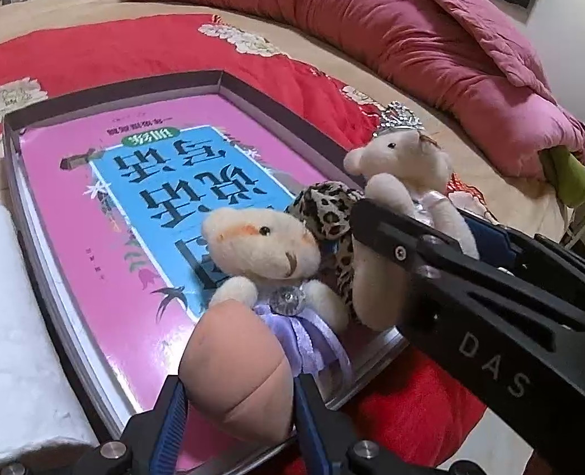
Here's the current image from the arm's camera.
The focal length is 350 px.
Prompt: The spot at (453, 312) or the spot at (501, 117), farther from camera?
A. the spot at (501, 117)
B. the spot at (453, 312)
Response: A. the spot at (501, 117)

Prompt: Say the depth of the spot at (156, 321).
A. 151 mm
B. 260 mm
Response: A. 151 mm

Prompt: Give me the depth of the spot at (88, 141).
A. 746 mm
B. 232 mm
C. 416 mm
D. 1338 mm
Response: B. 232 mm

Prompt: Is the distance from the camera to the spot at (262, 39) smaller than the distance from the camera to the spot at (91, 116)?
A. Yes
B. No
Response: B. No

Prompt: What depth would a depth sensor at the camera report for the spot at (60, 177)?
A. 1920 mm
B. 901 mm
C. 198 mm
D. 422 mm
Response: C. 198 mm

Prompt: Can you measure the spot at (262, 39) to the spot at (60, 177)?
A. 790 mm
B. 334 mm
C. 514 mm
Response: C. 514 mm

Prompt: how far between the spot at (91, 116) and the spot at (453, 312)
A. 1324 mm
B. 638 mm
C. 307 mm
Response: C. 307 mm

